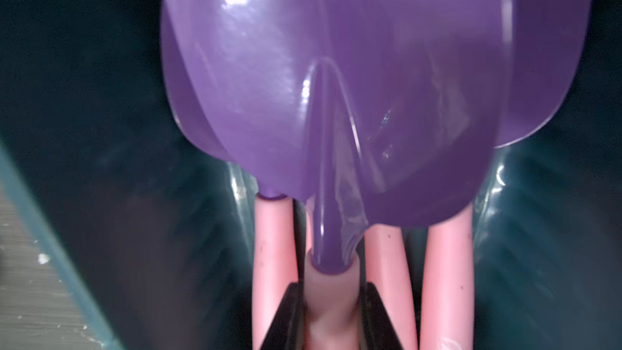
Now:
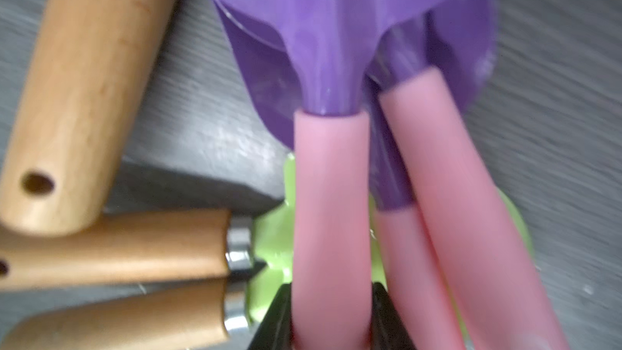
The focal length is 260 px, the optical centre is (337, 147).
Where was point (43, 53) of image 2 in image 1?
out of view
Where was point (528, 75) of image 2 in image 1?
out of view
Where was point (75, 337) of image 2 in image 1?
out of view
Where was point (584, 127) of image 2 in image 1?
out of view
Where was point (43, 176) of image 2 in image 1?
out of view
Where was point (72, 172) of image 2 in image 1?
out of view
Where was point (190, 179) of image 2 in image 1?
out of view
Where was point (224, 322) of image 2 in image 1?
out of view
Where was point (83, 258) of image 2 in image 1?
out of view
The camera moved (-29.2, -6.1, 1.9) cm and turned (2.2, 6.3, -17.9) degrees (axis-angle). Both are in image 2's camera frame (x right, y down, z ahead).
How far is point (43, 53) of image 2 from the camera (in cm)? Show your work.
Match in image 1: out of view, so can't triangulate
Estimated depth ≈ 6.2 cm
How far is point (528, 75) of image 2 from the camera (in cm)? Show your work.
Match in image 1: out of view, so can't triangulate
Estimated depth ≈ 8.2 cm
